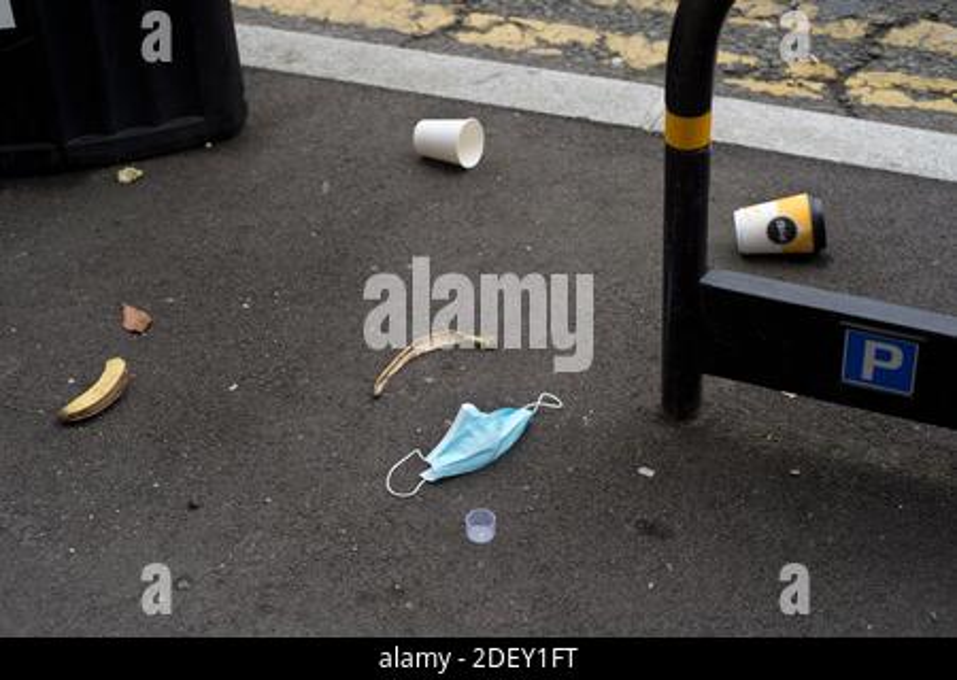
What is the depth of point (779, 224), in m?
4.094
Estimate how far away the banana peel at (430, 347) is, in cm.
379.7
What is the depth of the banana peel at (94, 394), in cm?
361.7
